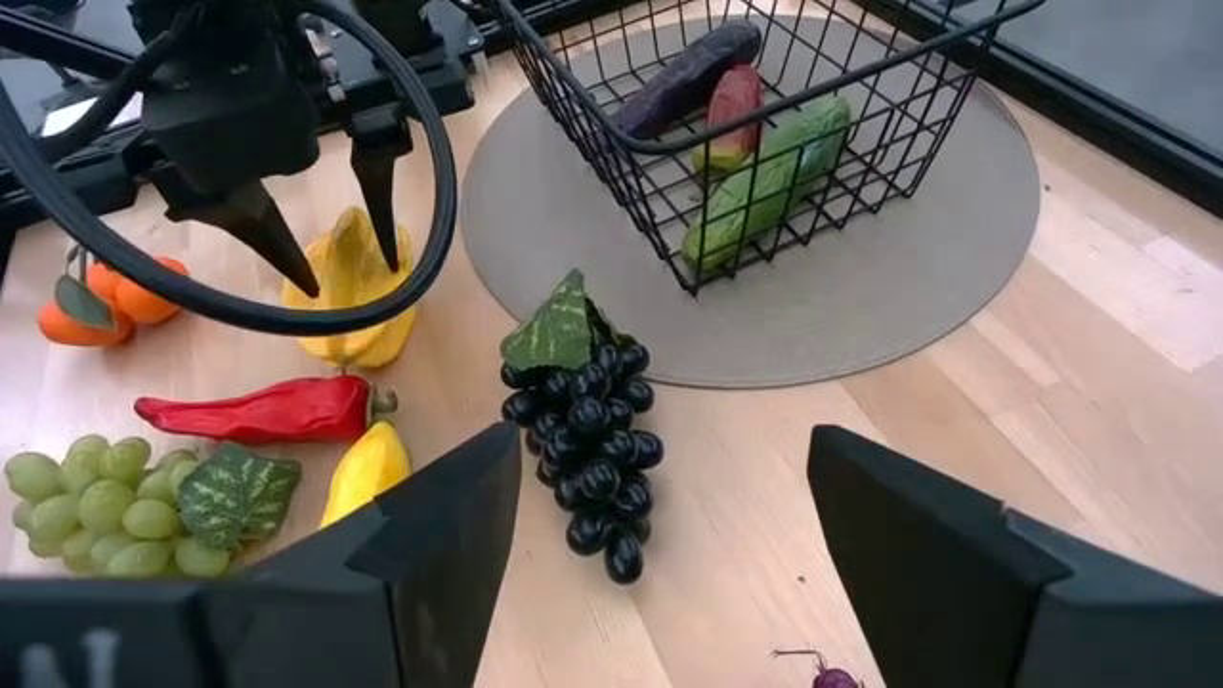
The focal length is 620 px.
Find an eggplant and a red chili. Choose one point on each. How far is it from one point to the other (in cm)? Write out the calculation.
Eggplant: pixel (677, 92), depth ≈ 44.7 cm
Red chili: pixel (312, 409), depth ≈ 31.3 cm
Gap in the image plane ≈ 29.2 cm
Depth gap = 44.7 - 31.3 = 13.4 cm
Straight-line distance = √(gap in the image plane² + depth gap²) = √(29.2² + 13.4²) = 32.1 cm
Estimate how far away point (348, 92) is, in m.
0.279
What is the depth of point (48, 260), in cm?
47.4
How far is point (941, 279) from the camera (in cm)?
34.2
